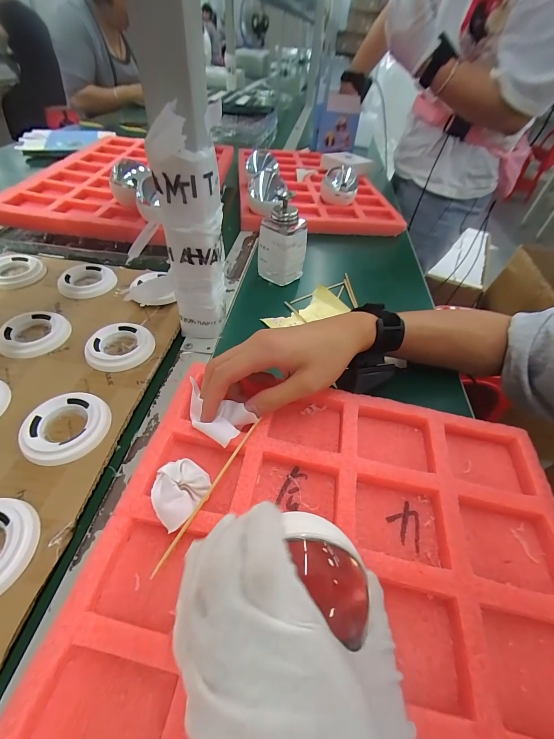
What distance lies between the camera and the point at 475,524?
23.7 centimetres

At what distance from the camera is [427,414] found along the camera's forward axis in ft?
0.950

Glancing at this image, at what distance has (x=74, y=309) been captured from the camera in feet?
1.287

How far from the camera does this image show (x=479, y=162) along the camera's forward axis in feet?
2.463

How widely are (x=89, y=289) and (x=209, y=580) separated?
0.397 meters

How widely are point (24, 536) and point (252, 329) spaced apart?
1.170 ft

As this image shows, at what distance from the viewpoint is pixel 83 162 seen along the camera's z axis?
0.686 meters

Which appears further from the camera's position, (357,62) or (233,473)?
(357,62)

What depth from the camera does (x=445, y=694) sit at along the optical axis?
0.563 feet

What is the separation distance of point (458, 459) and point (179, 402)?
259 mm

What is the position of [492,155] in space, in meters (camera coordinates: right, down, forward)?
(0.519, -0.513, 0.752)

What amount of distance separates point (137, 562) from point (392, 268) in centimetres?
68.4

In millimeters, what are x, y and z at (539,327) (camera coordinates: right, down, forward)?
(282, -45, 331)

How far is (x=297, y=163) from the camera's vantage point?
2.862ft

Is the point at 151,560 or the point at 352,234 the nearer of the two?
the point at 151,560

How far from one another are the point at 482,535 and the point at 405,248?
0.583 metres

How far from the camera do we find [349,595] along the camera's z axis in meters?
0.157

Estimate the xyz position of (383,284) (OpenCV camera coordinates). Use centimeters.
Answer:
(24.1, -19.0, 70.0)

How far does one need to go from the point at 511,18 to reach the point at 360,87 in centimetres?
41.9

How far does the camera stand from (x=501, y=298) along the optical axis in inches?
47.10

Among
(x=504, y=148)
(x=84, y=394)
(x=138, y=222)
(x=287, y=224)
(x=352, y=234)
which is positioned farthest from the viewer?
(x=504, y=148)

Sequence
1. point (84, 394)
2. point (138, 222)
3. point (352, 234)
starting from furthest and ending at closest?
point (352, 234) > point (138, 222) > point (84, 394)

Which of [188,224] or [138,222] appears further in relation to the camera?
[138,222]
